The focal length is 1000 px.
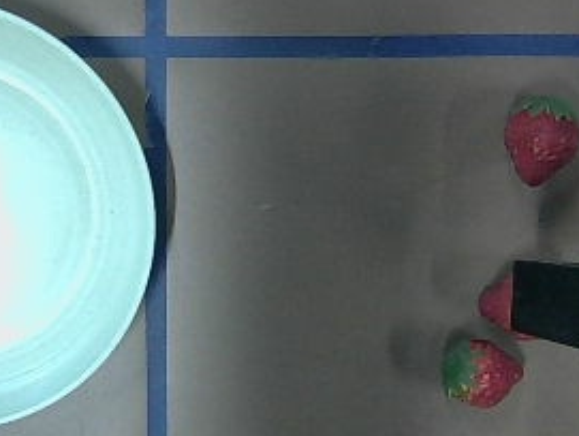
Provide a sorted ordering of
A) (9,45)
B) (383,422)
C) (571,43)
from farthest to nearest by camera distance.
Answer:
(383,422)
(571,43)
(9,45)

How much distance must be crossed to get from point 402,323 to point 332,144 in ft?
0.305

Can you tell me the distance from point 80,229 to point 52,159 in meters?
0.035

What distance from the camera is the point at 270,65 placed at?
45.4cm

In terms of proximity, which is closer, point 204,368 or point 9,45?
point 9,45

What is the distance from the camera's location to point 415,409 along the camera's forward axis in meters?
0.491

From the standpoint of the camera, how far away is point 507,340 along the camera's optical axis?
48.7 cm

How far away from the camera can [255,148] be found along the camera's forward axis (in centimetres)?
46.1

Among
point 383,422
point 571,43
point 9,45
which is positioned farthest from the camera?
point 383,422

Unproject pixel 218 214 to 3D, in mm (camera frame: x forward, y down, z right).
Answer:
(466, -1, -33)

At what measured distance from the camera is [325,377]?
0.485m

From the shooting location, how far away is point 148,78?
452mm

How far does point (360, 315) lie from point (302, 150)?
0.275 feet

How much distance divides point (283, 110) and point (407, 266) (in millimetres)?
94

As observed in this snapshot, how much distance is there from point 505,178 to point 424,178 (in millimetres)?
37

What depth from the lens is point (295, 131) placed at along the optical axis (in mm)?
460

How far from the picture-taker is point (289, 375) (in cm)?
48.4

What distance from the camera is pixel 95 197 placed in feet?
1.484

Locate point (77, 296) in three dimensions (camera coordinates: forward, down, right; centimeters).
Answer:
(46.1, 3.6, -9.9)

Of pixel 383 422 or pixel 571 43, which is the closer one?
pixel 571 43

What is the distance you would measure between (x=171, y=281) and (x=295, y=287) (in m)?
0.059

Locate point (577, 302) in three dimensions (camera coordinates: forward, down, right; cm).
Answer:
(34.4, 2.8, 9.6)

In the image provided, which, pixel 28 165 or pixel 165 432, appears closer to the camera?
pixel 28 165
